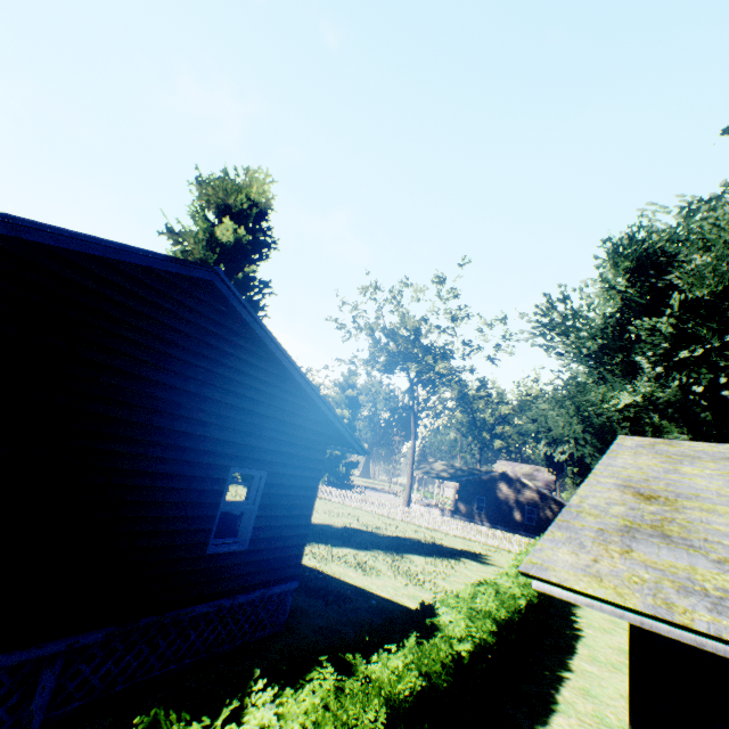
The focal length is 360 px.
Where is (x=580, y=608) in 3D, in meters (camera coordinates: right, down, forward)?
(9.70, 10.98, 16.38)

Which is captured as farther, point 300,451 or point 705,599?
point 300,451

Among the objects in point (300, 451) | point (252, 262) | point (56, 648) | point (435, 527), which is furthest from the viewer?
point (435, 527)

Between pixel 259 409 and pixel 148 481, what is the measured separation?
247 cm

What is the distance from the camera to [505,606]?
28.3ft

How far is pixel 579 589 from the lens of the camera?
2.61 metres

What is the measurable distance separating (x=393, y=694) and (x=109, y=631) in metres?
4.19

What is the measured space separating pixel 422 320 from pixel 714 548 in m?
29.5

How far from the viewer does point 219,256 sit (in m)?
21.8

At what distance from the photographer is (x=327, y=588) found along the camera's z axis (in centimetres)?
1225

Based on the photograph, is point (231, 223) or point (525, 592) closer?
point (525, 592)

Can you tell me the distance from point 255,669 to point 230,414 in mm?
4308

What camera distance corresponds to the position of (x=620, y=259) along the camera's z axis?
15.4 metres

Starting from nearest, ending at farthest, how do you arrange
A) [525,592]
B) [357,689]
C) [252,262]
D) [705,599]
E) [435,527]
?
[705,599]
[357,689]
[525,592]
[252,262]
[435,527]

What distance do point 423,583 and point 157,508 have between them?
1261cm

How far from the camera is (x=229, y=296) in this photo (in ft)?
21.0

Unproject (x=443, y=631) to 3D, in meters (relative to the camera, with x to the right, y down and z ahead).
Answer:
(1.37, 4.61, 6.29)

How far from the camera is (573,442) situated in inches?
1709

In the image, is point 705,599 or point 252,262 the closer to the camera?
point 705,599

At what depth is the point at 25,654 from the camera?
178 inches

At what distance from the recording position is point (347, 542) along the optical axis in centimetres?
1989

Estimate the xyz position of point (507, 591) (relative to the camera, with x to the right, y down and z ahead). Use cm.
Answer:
(390, 621, 995)

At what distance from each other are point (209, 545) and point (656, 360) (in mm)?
16008
